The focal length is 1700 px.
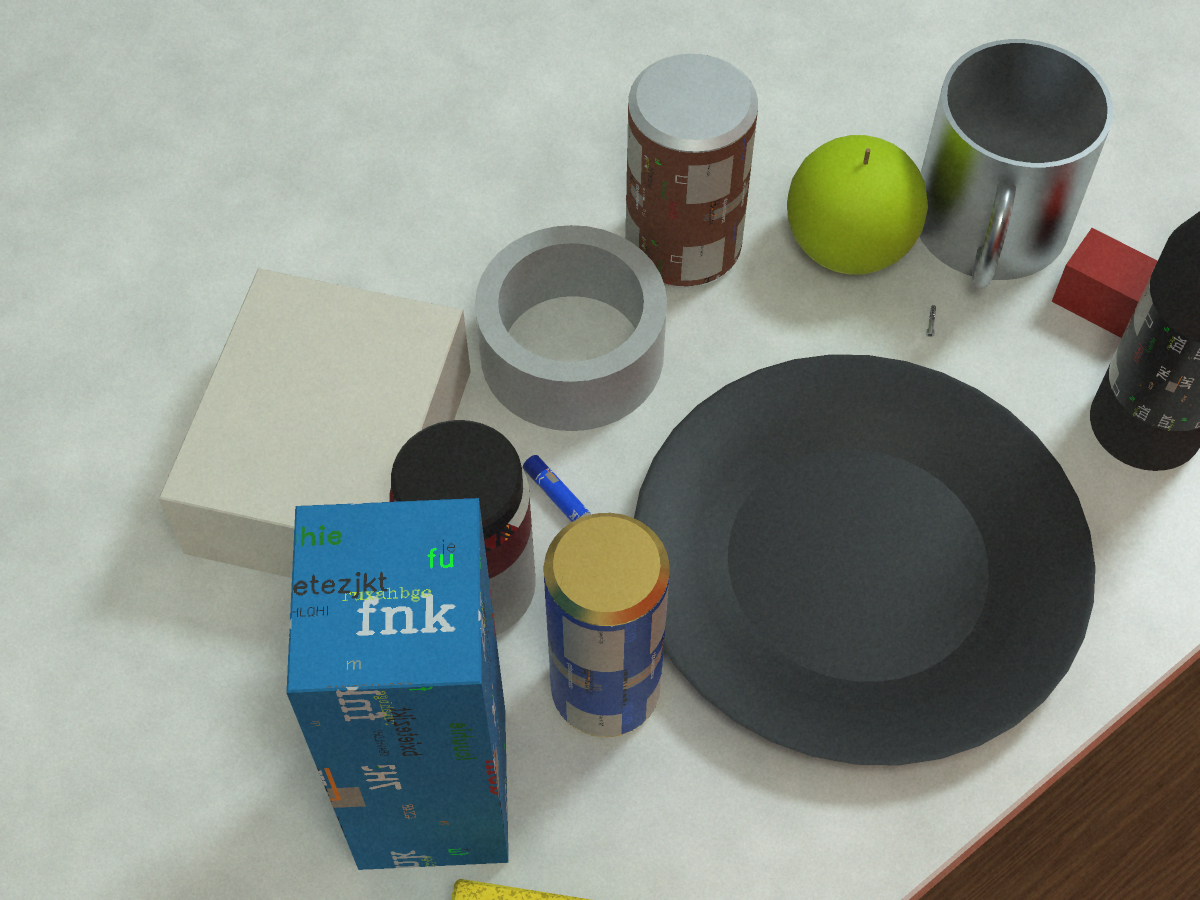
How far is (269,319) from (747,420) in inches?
9.92

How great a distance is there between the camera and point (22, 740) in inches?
32.01

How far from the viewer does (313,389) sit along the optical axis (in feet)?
2.772

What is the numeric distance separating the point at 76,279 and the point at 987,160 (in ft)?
1.647

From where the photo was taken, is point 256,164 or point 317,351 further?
point 256,164

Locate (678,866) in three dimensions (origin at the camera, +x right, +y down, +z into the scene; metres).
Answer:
(0.036, 0.192, 0.782)

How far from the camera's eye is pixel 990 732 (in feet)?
2.603

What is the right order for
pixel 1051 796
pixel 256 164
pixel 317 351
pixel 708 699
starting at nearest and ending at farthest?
pixel 708 699 → pixel 317 351 → pixel 256 164 → pixel 1051 796

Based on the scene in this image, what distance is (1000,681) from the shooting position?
814 millimetres

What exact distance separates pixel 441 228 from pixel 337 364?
0.151 metres

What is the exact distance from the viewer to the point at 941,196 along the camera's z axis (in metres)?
0.924

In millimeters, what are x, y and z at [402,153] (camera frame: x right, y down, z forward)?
(-116, -174, 1000)

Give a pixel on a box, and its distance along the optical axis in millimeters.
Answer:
[308,413], 838 millimeters

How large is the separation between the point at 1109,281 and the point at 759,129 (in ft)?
0.745

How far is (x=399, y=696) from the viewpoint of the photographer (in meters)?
0.609

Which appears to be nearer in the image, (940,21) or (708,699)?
(708,699)

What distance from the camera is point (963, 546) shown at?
2.829ft

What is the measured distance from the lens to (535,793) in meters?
0.800
